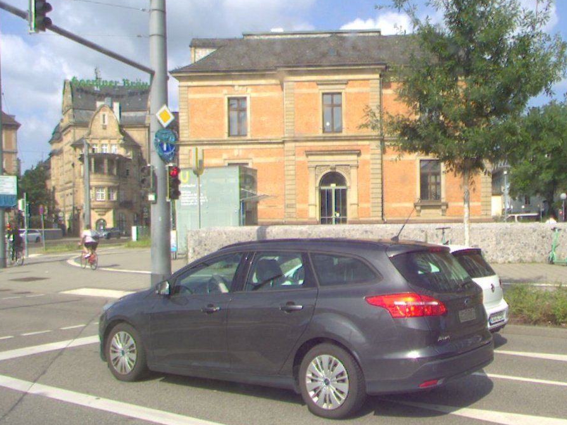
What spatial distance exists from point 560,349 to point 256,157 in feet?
109

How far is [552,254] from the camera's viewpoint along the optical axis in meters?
19.3

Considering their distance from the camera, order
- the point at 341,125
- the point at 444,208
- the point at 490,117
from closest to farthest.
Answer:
the point at 490,117
the point at 444,208
the point at 341,125

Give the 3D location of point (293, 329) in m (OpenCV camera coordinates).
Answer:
(0.10, 0.96, 5.34)

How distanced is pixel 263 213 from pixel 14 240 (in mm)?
15679

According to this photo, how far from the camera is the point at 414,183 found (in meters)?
39.0

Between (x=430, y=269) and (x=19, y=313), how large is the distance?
9.84 meters

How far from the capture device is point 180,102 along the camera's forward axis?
136ft

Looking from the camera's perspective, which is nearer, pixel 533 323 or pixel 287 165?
pixel 533 323

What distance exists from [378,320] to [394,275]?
15.2 inches

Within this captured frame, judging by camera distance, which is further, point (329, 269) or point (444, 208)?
point (444, 208)

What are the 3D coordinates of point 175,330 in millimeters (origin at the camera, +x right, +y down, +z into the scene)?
(-1058, 1129, 6311)

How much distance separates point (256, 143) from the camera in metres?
40.5

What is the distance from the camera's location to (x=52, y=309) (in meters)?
13.7

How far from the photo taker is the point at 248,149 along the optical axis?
133 ft

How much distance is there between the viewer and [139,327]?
6629 mm

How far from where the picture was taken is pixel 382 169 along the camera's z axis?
39213 mm

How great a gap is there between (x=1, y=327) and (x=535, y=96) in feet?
33.1

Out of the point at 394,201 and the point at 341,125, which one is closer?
the point at 394,201

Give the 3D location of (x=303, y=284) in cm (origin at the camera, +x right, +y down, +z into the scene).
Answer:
(18, 62, 555)

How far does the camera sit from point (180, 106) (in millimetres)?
41332

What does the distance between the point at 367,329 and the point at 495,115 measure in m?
7.43

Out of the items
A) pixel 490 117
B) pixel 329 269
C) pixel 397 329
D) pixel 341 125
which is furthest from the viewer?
pixel 341 125
